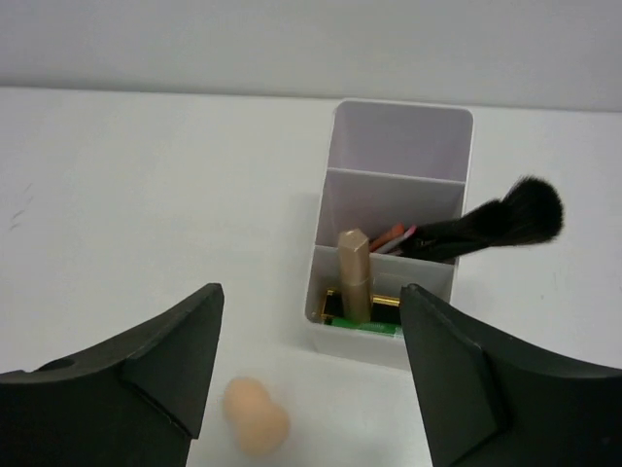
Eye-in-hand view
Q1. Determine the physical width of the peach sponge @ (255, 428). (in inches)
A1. approximately 1.3 in

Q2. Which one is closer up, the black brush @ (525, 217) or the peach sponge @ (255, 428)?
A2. the black brush

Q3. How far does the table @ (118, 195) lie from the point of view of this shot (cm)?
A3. approximately 42.5 cm

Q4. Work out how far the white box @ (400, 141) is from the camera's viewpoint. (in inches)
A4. approximately 11.4 in

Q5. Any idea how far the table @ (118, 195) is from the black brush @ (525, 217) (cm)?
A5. approximately 40.4 cm

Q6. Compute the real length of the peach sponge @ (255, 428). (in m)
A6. approximately 0.056 m

